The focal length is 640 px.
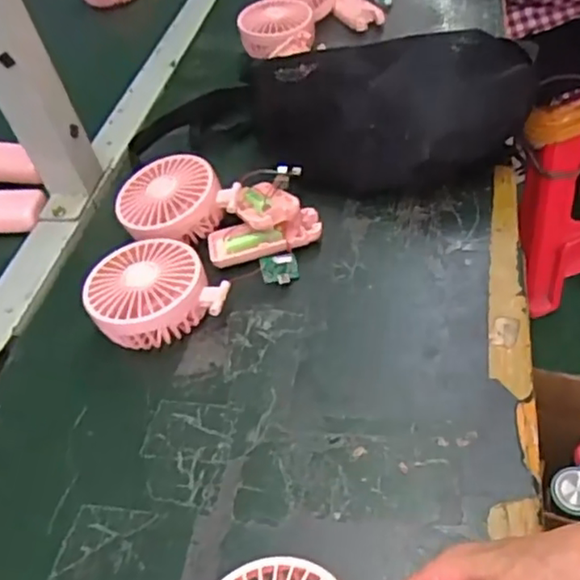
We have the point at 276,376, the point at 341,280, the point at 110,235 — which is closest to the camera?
the point at 276,376

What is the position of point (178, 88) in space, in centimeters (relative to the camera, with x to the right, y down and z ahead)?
(-12.5, -23.2, 77.6)

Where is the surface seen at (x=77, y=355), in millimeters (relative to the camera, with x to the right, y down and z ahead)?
(-160, 52, 511)

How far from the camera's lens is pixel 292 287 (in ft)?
1.684

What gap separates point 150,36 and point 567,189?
0.732 metres

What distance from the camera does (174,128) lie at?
68.3 centimetres

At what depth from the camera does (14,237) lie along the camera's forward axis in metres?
0.636

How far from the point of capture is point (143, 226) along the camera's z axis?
54.2 centimetres

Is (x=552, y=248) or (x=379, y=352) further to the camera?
(x=552, y=248)

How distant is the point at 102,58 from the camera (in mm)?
1019

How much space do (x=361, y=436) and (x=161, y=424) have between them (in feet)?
0.458

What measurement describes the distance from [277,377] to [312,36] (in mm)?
438

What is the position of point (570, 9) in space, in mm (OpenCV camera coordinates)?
(410, -406, 902)

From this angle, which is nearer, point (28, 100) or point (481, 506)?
point (481, 506)

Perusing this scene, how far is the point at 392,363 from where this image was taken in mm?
446

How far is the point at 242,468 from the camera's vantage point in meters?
0.411

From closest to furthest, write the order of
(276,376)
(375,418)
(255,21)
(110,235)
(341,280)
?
1. (375,418)
2. (276,376)
3. (341,280)
4. (110,235)
5. (255,21)

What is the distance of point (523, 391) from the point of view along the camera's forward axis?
40.4cm

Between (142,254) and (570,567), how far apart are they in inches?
14.93

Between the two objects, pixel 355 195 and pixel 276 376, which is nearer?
pixel 276 376

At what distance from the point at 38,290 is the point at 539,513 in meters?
0.431

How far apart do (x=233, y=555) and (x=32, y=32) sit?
43.7cm

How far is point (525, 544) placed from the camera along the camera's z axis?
0.903 ft
